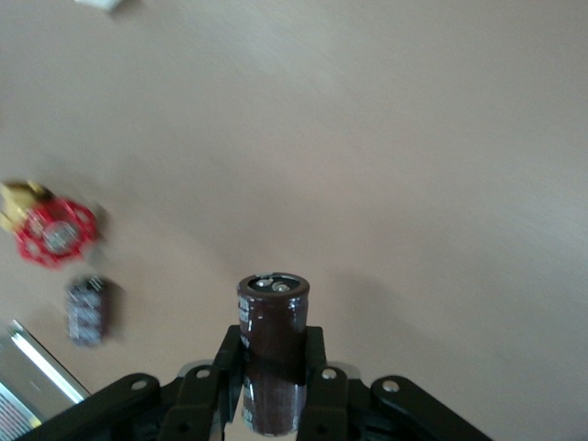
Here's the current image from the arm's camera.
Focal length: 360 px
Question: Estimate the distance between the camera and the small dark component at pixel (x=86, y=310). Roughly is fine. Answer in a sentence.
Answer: The distance between the lens and the small dark component at pixel (x=86, y=310) is 10 inches.

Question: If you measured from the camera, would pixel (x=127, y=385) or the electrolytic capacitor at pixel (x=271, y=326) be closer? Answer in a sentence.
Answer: When pixel (x=127, y=385) and the electrolytic capacitor at pixel (x=271, y=326) are compared by distance to the camera, the closer is pixel (x=127, y=385).

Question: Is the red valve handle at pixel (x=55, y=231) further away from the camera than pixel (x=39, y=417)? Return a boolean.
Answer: False

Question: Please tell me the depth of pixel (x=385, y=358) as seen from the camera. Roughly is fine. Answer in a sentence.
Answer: The estimated depth of pixel (x=385, y=358) from the camera is 10 inches.

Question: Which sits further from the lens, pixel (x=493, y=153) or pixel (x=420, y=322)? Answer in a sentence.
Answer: Of pixel (x=420, y=322) and pixel (x=493, y=153), the one farther from the camera is pixel (x=420, y=322).

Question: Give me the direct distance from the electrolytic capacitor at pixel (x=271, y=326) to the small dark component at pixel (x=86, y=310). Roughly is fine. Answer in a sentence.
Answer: In the real scene, the electrolytic capacitor at pixel (x=271, y=326) and the small dark component at pixel (x=86, y=310) are separated by 8 inches, point to point.

